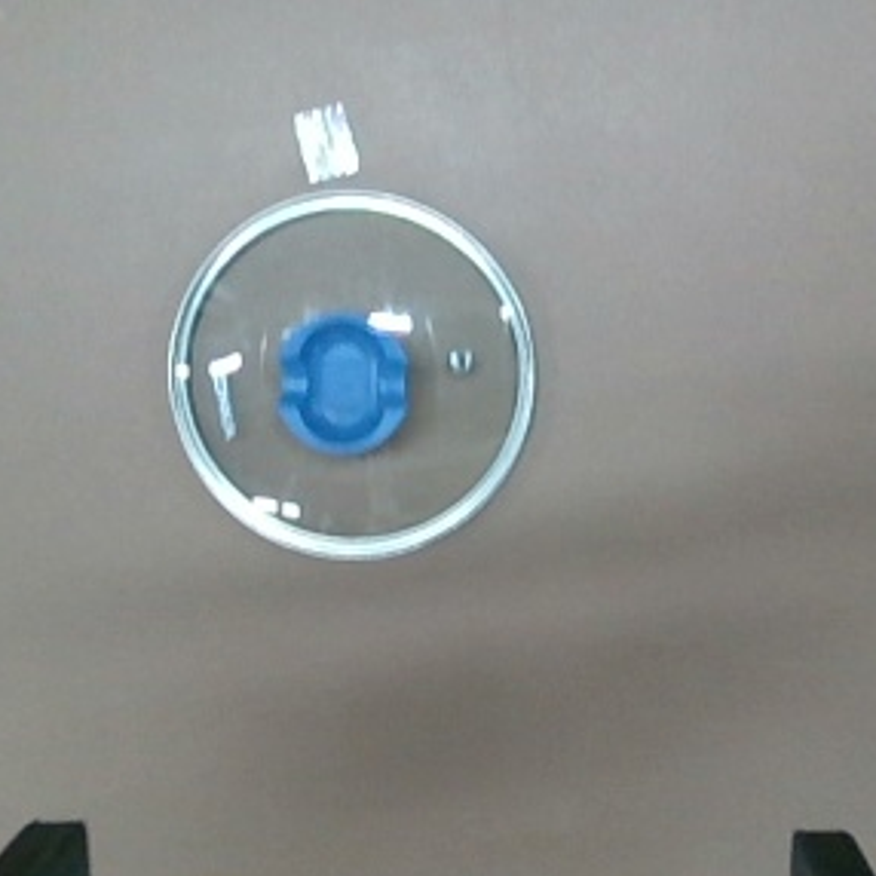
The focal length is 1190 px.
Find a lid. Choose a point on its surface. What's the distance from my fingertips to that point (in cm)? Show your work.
Where the fingertips would meet: at (446, 851), depth ≈ 16.4 cm
Lid: at (350, 341), depth ≈ 50.6 cm
Ahead = object depth − fingertip depth = 50.6 − 16.4 = 34.2 cm
Right of the fingertips ≈ -6.2 cm
Down from the fingertips ≈ -8.8 cm
Distance = √(ahead² + right² + down²) = √(34.2² + (-6.2)² + (-8.8)²) = 35.9 cm
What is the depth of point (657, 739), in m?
0.583
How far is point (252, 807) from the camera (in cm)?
57.7
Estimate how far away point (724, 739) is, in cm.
58.4
